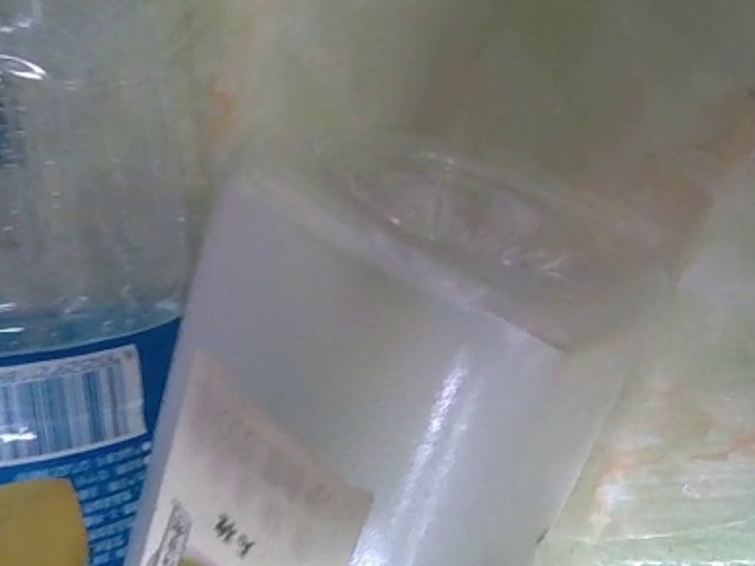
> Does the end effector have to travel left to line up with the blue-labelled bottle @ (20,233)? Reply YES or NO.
YES
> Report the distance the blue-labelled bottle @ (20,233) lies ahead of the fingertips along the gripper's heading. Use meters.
Around 0.065m
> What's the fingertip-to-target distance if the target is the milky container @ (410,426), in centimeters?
Around 1.2cm
